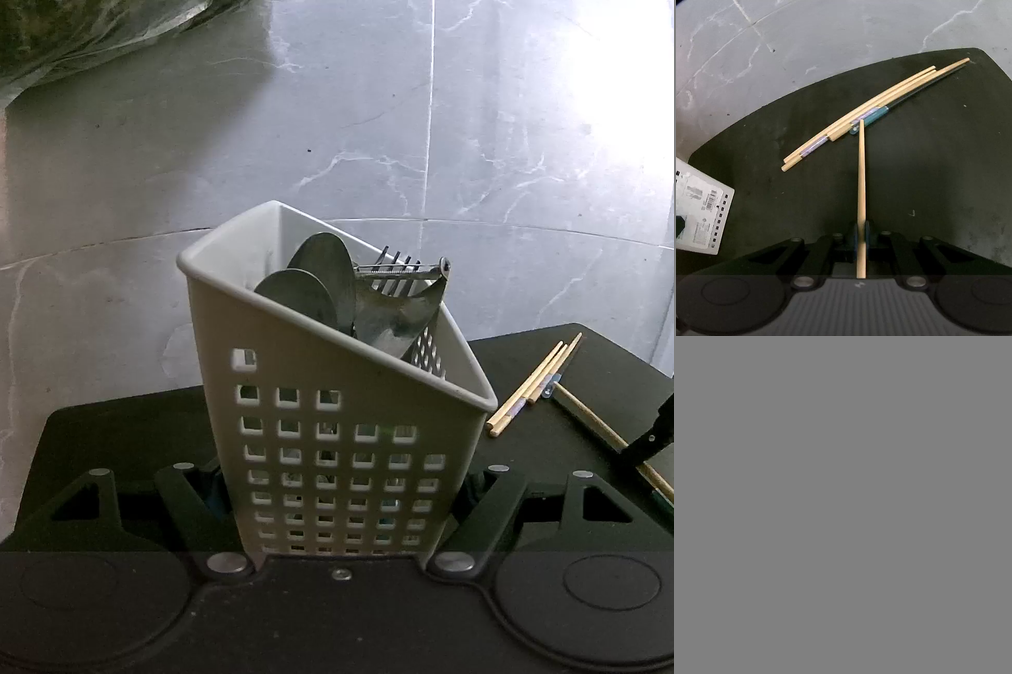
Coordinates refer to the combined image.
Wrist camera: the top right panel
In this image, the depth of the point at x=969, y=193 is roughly 5.4 inches.
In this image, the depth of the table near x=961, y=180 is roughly 5.7 inches.
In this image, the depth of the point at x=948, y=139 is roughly 6.4 inches.
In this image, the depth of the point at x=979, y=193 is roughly 5.2 inches.
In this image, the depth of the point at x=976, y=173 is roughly 5.5 inches.
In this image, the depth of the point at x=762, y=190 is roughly 8.7 inches.
